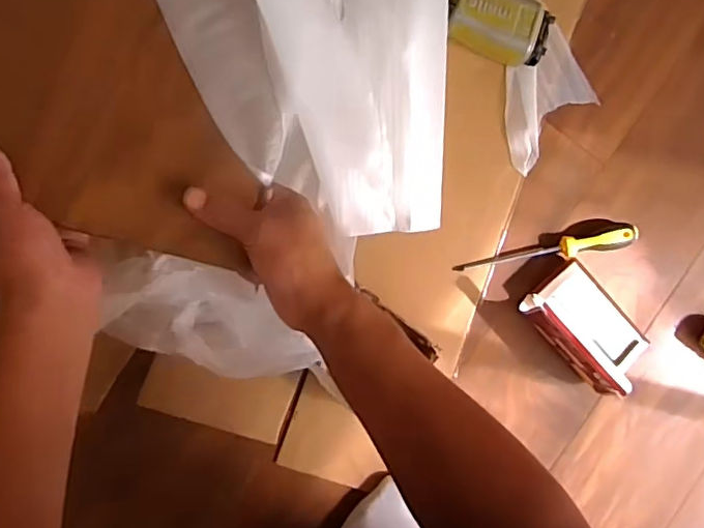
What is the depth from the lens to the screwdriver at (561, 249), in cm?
67.5
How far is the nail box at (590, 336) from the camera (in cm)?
65.8
